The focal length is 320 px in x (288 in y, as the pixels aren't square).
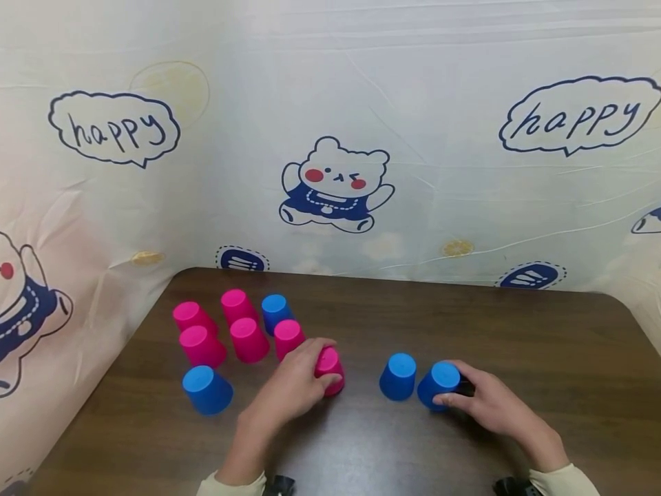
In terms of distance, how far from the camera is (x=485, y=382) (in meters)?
0.448

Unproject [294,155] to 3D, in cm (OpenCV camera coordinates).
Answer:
(-5.5, -15.9, 50.4)

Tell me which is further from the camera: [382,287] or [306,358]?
[382,287]

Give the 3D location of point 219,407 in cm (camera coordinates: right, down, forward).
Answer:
(-17.8, 28.6, 54.3)

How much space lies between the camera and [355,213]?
580 millimetres

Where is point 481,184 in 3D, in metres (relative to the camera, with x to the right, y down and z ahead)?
(0.234, -0.110, 0.484)

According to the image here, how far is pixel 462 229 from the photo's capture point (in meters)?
0.569

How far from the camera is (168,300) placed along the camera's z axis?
0.724m

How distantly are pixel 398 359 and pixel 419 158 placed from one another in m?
0.340

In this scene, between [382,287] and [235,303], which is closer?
[235,303]

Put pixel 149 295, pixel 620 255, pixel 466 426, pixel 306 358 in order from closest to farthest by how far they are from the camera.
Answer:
pixel 306 358 < pixel 466 426 < pixel 620 255 < pixel 149 295

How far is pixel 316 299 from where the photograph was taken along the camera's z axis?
0.703 meters

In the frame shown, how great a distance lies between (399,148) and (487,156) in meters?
0.125

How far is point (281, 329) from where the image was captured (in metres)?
0.549

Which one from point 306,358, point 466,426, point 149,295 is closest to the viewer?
point 306,358

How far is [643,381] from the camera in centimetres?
53.8

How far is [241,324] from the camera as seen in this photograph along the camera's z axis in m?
0.554

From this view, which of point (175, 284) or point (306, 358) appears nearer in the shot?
point (306, 358)

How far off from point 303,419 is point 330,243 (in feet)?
1.137

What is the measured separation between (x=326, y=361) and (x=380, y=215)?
28.6 centimetres

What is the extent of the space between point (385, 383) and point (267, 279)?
1.200 ft

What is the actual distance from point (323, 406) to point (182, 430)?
221 mm

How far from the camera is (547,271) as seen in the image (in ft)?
2.139
